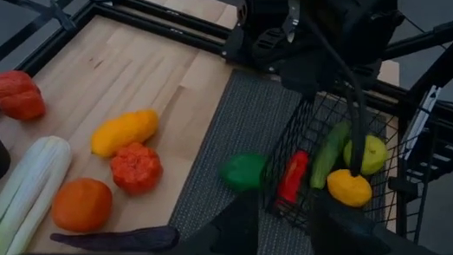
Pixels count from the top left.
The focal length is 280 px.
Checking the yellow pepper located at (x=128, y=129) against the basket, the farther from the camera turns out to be the basket.
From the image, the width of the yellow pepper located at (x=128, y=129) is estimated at 5 cm.
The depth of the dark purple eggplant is 39 cm.
